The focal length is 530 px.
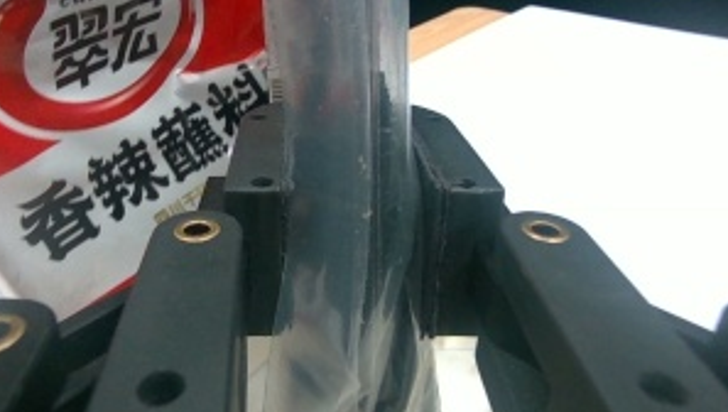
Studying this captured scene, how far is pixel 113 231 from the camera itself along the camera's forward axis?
195 mm

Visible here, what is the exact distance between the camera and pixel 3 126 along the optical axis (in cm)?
15.9

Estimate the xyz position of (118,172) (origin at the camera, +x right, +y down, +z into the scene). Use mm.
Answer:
(-93, -12, 193)

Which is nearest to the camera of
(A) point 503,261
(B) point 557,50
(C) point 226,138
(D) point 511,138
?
(A) point 503,261

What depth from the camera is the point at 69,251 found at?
185mm

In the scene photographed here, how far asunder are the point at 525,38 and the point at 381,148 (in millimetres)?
533

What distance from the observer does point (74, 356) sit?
0.066 metres

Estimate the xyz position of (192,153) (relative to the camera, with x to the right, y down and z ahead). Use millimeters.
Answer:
(-70, -21, 210)

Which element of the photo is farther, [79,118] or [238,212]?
[79,118]

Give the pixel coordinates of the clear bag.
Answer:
(337, 126)

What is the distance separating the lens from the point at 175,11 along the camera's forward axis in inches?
7.45

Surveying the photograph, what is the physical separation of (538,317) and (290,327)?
0.135 ft

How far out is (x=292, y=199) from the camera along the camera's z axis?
88 millimetres

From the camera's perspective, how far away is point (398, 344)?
9.6 centimetres

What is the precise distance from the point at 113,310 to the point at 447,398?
0.176m

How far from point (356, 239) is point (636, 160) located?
33.9 cm

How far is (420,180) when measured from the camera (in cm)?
9.2

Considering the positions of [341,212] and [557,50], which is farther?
[557,50]
